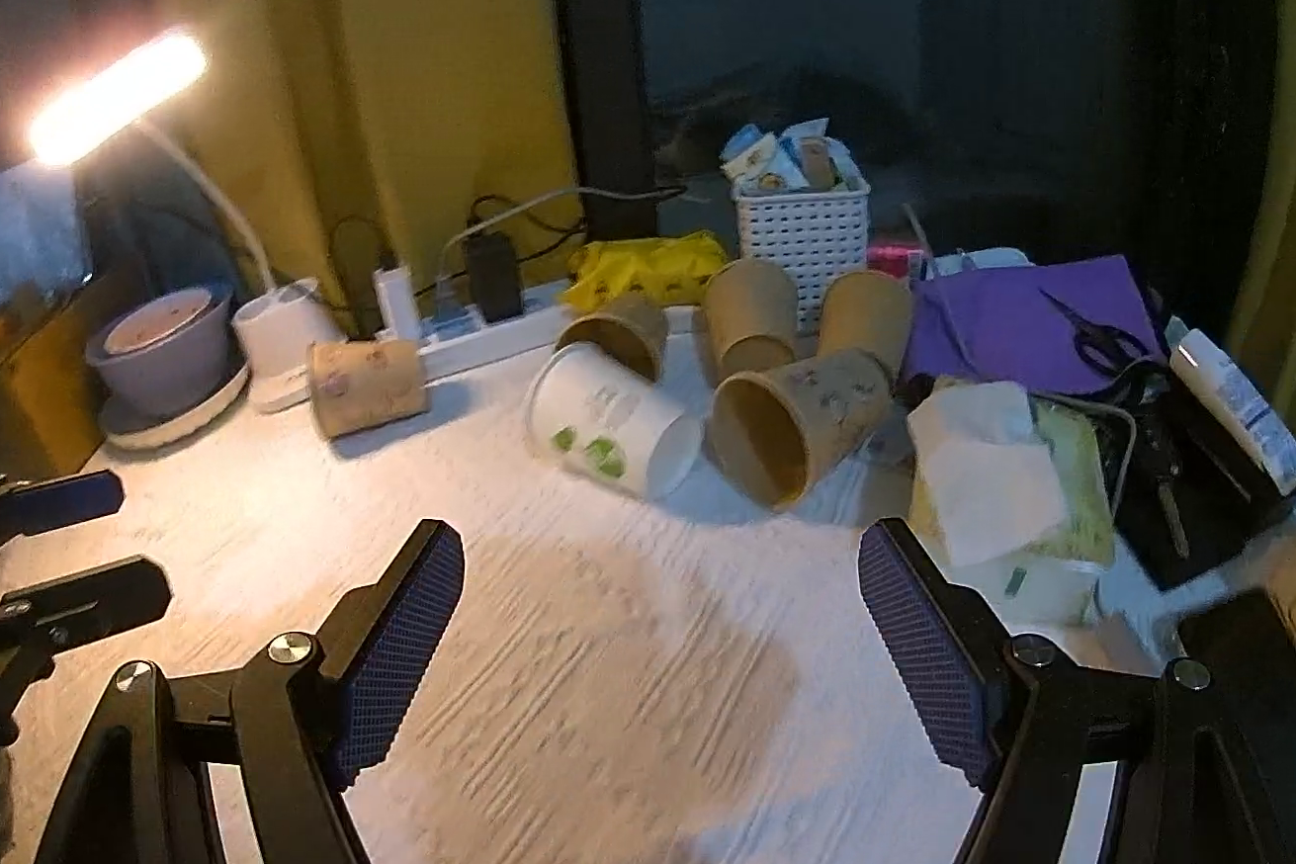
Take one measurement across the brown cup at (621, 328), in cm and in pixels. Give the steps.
Real span: about 5.5 cm
Edge pixels: (582, 316), (665, 343)
Apparent span = sqrt((665 - 582)^2 + (343 - 316)^2) = 87 px
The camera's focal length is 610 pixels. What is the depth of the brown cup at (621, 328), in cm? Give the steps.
Distance = focal length * real span / apparent span = 610 * 5.5 / 87 = 38.6 cm
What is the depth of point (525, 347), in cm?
49.9
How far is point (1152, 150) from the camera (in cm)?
69.6
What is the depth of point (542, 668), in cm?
24.1
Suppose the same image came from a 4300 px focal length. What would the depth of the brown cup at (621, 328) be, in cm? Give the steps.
Distance = focal length * real span / apparent span = 4300 * 5.5 / 87 = 271.8 cm
